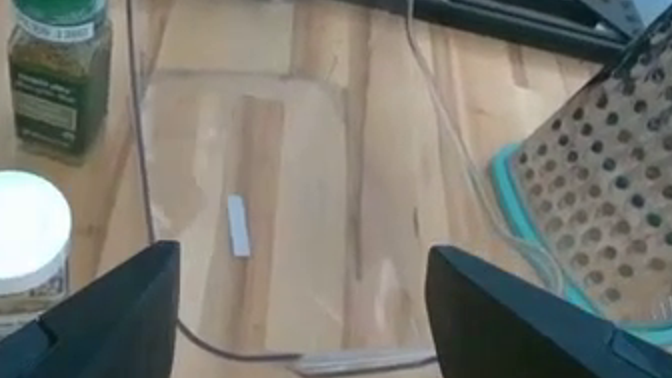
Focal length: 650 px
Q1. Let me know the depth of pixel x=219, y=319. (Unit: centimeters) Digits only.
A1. 34.0

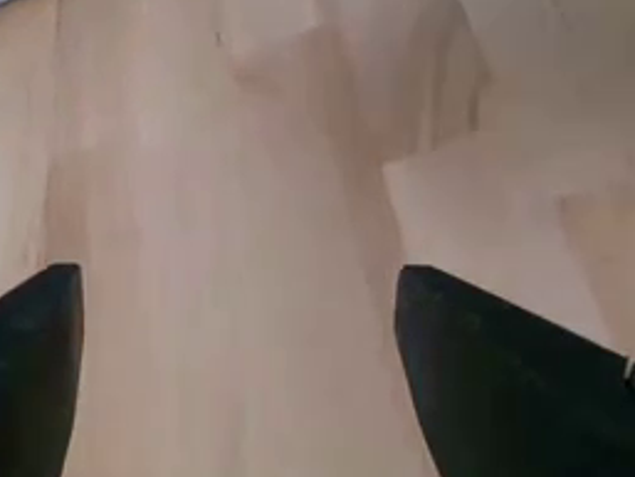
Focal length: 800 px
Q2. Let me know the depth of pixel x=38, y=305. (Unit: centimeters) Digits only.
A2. 8.8

